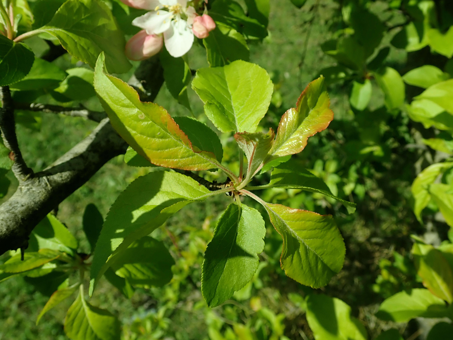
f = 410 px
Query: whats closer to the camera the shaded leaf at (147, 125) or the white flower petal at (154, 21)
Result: the shaded leaf
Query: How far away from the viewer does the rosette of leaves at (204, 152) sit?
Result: approximately 0.175 m
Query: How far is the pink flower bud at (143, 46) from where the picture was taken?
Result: approximately 0.219 m
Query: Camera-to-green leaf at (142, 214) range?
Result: approximately 0.174 m
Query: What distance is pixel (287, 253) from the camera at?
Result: approximately 0.173 m
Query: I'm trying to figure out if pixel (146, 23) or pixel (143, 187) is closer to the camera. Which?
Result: pixel (143, 187)
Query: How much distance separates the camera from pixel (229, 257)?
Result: approximately 0.177 m
